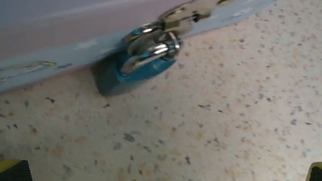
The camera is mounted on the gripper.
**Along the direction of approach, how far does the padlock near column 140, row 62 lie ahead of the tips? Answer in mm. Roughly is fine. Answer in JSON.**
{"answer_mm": 13}

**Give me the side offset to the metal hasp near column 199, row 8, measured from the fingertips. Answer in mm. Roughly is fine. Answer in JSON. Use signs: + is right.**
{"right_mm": 8}

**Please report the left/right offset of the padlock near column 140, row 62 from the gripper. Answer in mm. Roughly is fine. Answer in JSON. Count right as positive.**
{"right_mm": -8}

